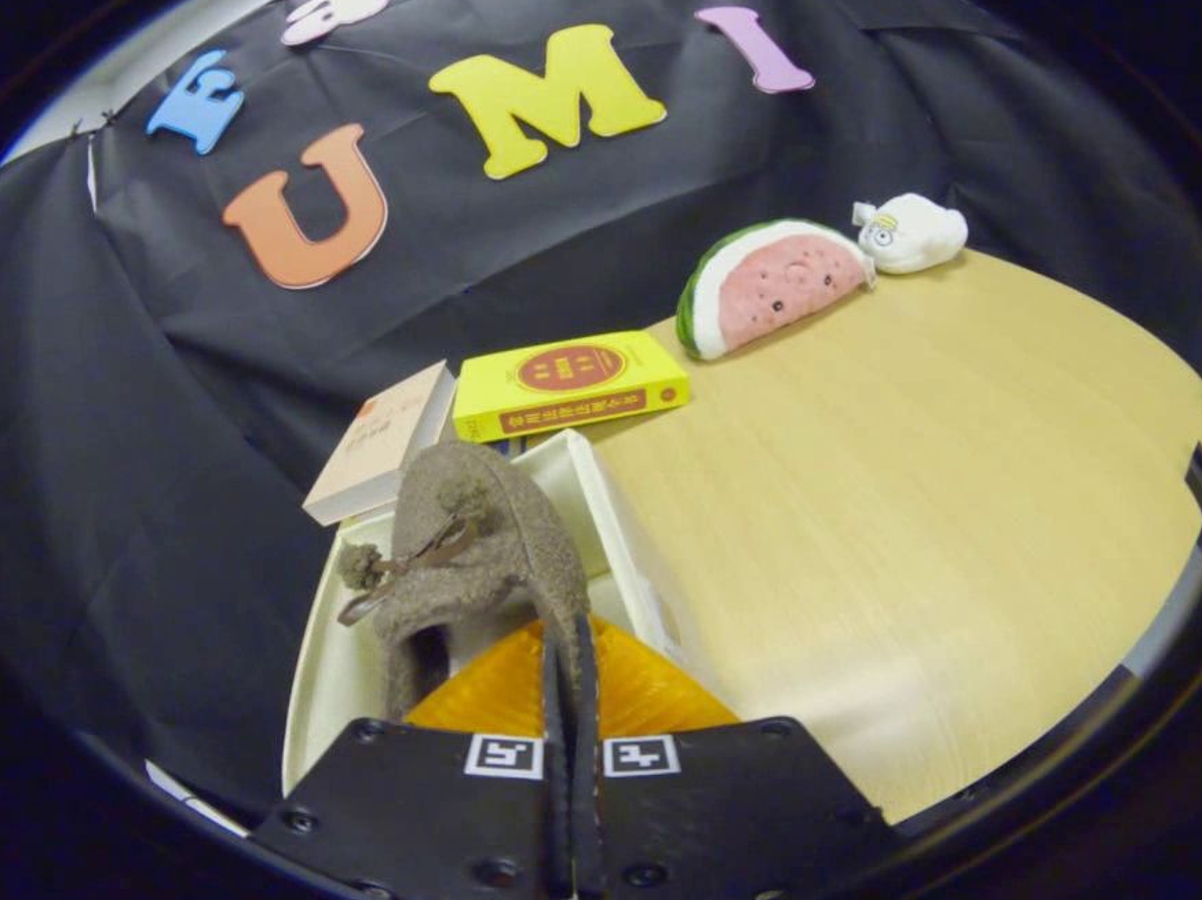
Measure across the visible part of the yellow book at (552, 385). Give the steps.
Physical span ≈ 26.6 cm
Edges: (454, 404), (676, 363)
Apparent span = √((676 - 454)² + (404 - 363)²) = 226 px
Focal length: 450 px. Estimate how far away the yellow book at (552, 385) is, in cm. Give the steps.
Depth = focal length · physical span / apparent span = 450 · 26.6 / 226 = 53.0 cm
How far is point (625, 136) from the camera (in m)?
0.639
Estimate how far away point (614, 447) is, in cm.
49.0
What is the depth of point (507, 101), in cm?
57.2
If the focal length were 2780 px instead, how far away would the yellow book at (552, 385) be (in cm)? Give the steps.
Depth = focal length · physical span / apparent span = 2780 · 26.6 / 226 = 327.2 cm
